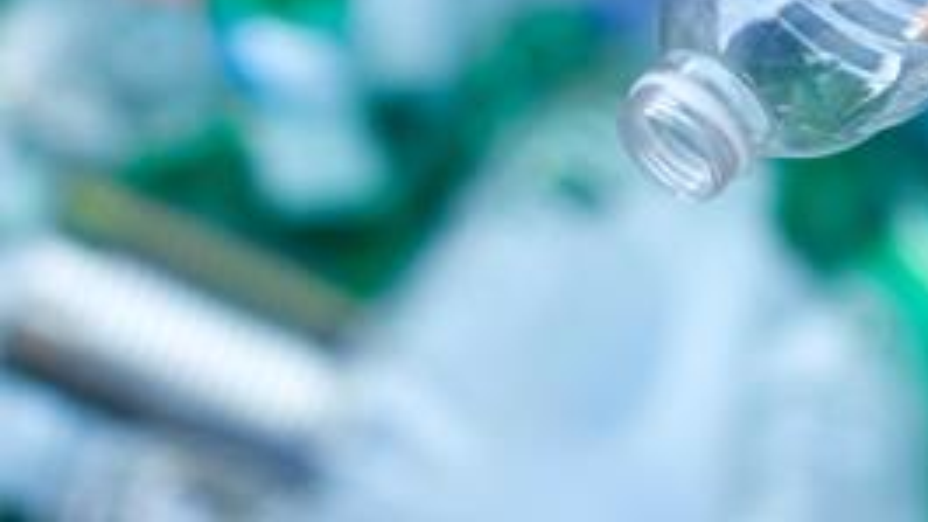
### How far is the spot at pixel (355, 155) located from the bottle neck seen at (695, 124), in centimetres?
Roughly 36.6 cm.

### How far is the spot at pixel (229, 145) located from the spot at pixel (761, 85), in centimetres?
Roughly 40.6 cm.

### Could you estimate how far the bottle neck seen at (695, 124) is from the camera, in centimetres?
Roughly 77.7 cm.

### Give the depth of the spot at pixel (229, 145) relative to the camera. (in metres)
Roughly 1.170 m.

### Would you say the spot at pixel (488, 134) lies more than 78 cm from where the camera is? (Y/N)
Y.

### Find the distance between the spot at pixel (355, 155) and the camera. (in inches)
Roughly 44.3 in.

